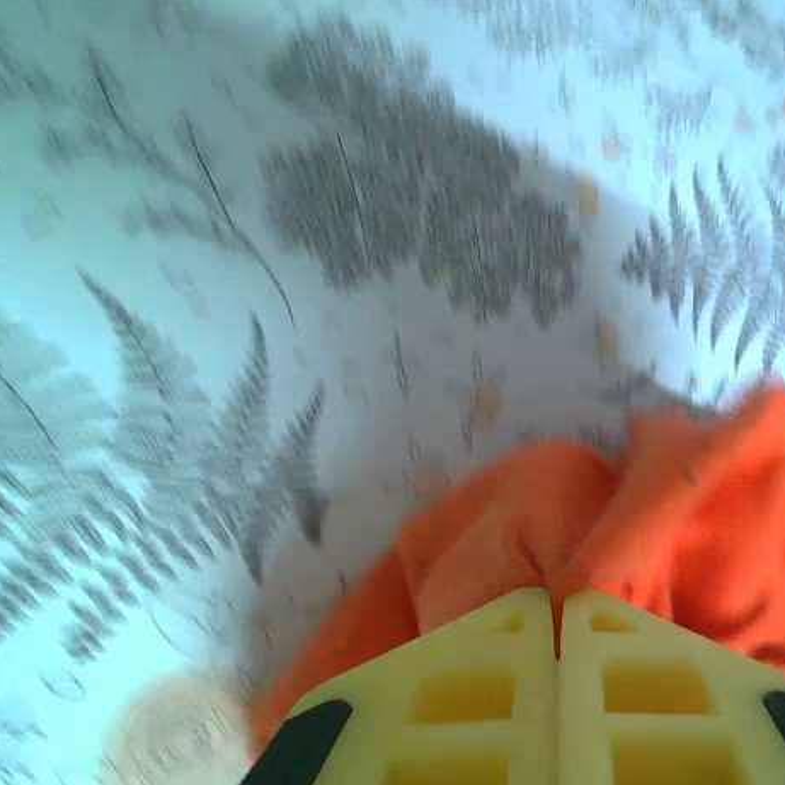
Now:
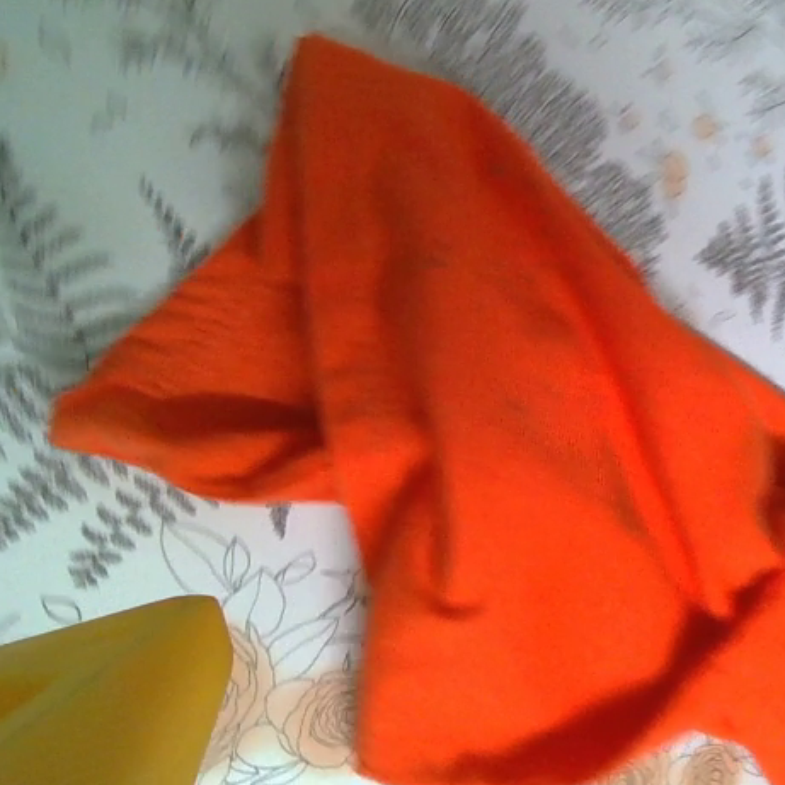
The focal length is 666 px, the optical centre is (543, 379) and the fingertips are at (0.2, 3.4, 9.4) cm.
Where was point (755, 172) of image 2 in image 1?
[663, 184]
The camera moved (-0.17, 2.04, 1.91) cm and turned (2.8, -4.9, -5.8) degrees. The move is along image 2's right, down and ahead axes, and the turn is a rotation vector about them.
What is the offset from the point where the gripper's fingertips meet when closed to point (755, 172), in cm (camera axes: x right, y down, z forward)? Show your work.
Match in image 1: (663, 184)
Lens distortion: small
With the camera's turn undone = (663, 184) rotated by (-2.8, 4.9, 5.8) degrees = (739, 231)
Disparity in y = 231 − 172 = 59 px
Pixels from centre = 231 − 379 = -148 px
Depth = (focal length × move down − pixels from centre × move ahead) / disparity = (666 × 2.04 − (-148) × 1.91) / 59 = (1358.64 − (-282.68)) / 59 = 1641.32 / 59 = 27.8 cm
Right of the camera = (x − centre x) × depth / focal length = (755 − 543) × 27.8 / 666 = 8.8 cm
Down from the camera = (y − centre y) × depth / focal length = (172 − 379) × 27.8 / 666 = -8.6 cm
Offset = (right, down, depth) − fingertips = (8.8, -8.6, 27.8) − (0.2, 3.4, 9.4) = (8.6, -12.0, 18.4) cm
Would closing now pinch that exact spot? no
